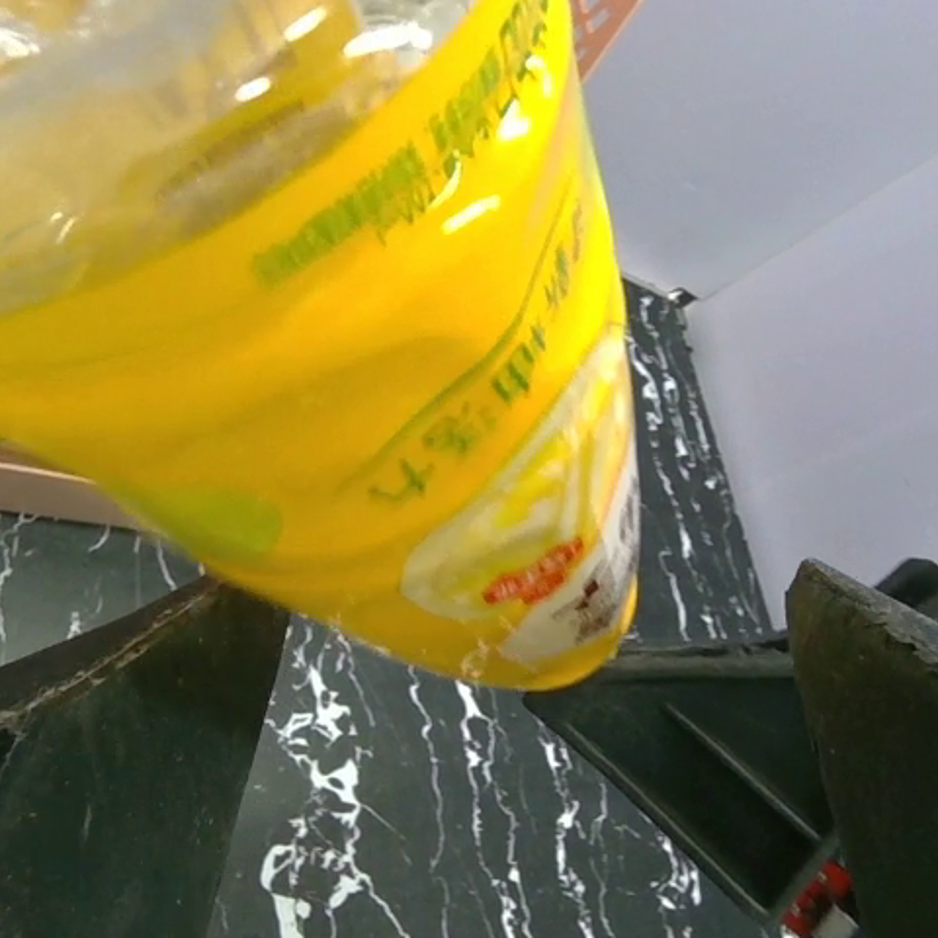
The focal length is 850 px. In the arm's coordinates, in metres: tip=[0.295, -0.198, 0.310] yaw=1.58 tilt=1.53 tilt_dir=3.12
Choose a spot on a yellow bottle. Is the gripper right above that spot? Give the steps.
Yellow bottle: pixel (233, 264)
Spot straight below the gripper: (532, 583)
Offset right in the image: about -0.078 m
Offset up in the image: about -0.025 m, ignoring height (the point only appears above the landing spot because of the viewpoint)
Image right, in the arm's axes = (cos(yaw), sin(yaw)) = (cos(1.58), sin(1.58)) = (-0.009, 1.000)
Image up, in the arm's axes = (-sin(yaw), cos(yaw)) = (-1.000, -0.009)
Move = offset right * image right + offset up * image up = -0.078 * (-0.009, 1.000) + (-0.025) * (-1.000, -0.009) = (0.026, -0.078) m
New position = tip + move = (0.295, -0.198) + (0.026, -0.078) = (0.321, -0.276) m
Length of the move = sqrt(0.026^2 + (-0.078)^2) = 0.082 m
Lined up (within 0.02 m)? 0.082 >= 0.02, so no
